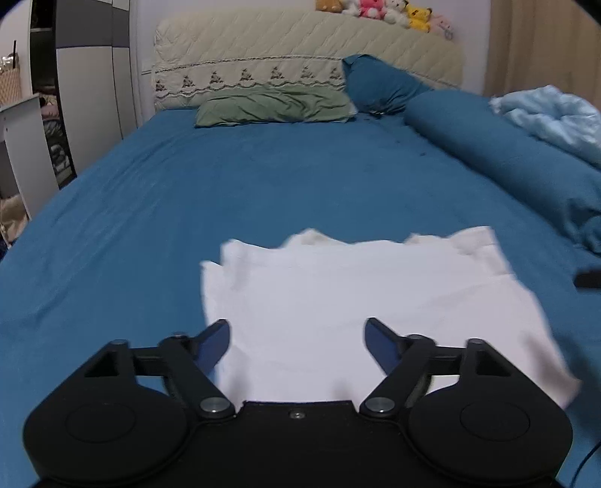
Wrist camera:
> the depth at pixel (502, 71)?
80.8 centimetres
> Looking at this photo, what's the depth of the small white garment seen at (357, 293)?
30.9 centimetres
> Distance from camera to the blue pillow seen at (379, 88): does it exceed 300 centimetres? Write 1 for yes and 0 for no.
0
> I want to know how far the blue bed sheet seen at (225, 180) is from the camera.
53.8 centimetres
> Depth of the headboard seen at (301, 49) from the viewer?
109.7 centimetres
